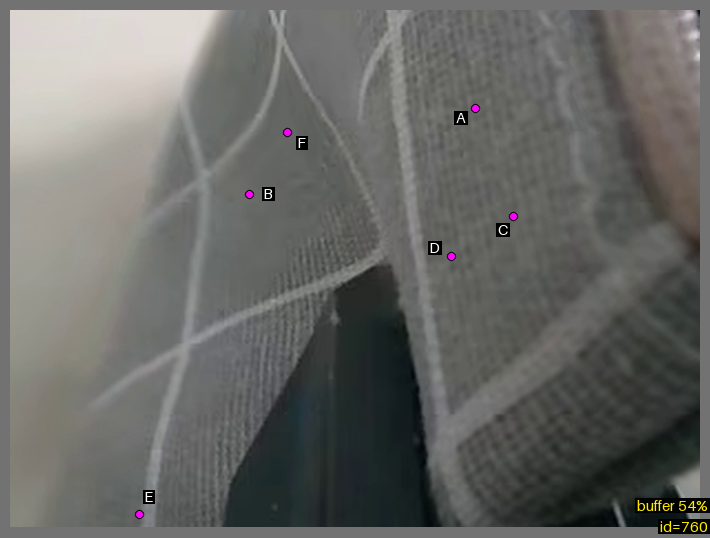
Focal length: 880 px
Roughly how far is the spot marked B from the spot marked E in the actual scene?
5 cm
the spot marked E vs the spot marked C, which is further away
the spot marked E
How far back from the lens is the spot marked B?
13 cm
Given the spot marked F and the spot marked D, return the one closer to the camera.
the spot marked D
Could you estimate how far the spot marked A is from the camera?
7 cm
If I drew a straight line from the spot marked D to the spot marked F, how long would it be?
6 cm
